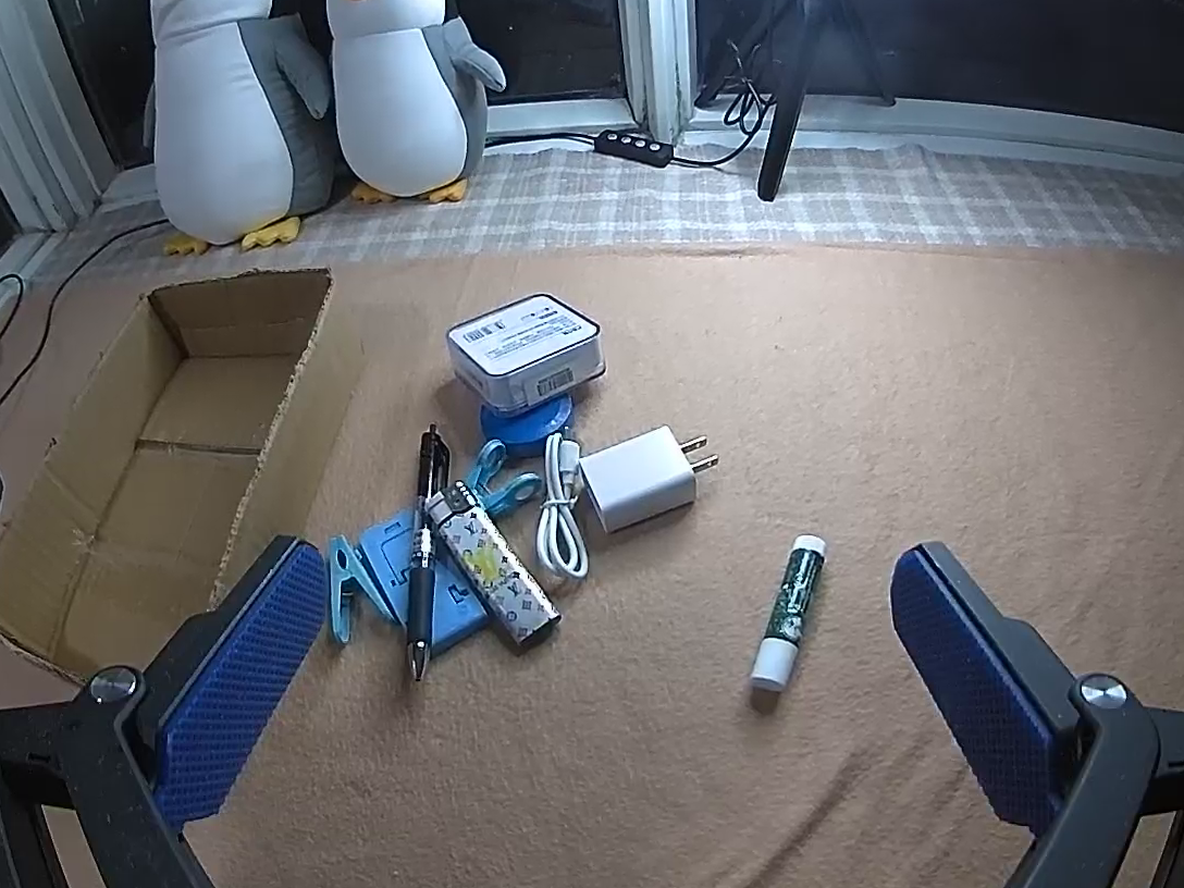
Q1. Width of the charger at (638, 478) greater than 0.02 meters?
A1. yep

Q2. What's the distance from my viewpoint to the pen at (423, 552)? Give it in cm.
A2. 29.0 centimeters

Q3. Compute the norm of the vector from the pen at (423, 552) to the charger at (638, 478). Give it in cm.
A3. 10.4 centimeters

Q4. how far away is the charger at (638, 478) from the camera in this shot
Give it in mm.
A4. 301 millimeters

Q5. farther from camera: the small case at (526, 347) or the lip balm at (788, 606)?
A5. the small case

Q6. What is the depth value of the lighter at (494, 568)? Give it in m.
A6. 0.282 meters

